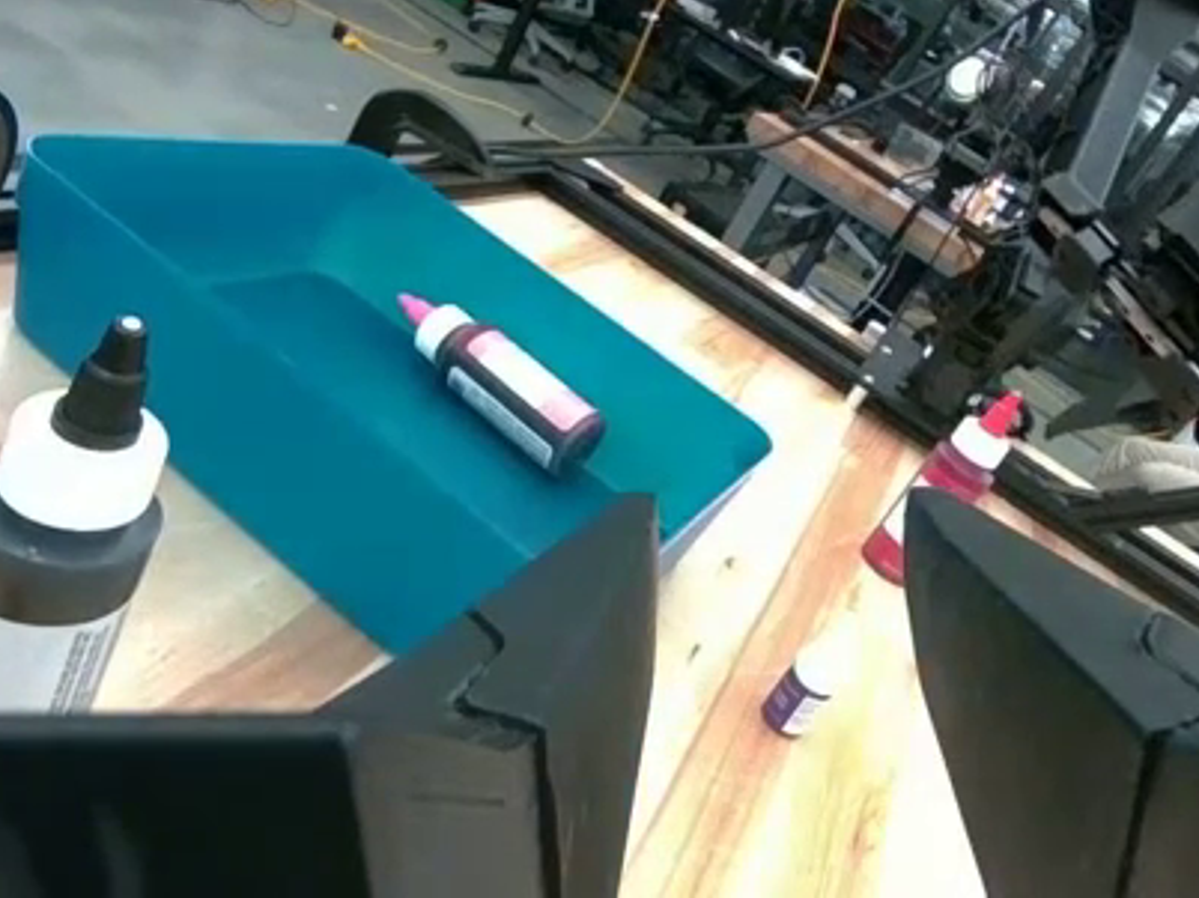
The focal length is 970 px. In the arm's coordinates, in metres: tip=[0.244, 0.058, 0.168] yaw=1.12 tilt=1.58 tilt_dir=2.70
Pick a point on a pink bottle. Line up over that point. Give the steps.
Pink bottle: pixel (499, 383)
Going straight down, the gripper lands: below the picture
Error right in the picture: about -0.043 m
Error up in the picture: about 0.309 m
Picture right, in the arm's axes = (cos(yaw), sin(yaw)) = (cos(1.12), sin(1.12)) = (0.436, 0.900)
Picture up, in the arm's axes = (-sin(yaw), cos(yaw)) = (-0.900, 0.436)
Move = error right * picture right + error up * picture up = -0.043 * (0.436, 0.900) + 0.309 * (-0.900, 0.436) = (-0.297, 0.096) m
Target = tip + move = (0.244, 0.058) + (-0.297, 0.096) = (-0.053, 0.154) m
Length of the move = sqrt((-0.297)^2 + 0.096^2) = 0.312 m
Lined up before the move (within 0.02 m)? 0.312 >= 0.02, so no
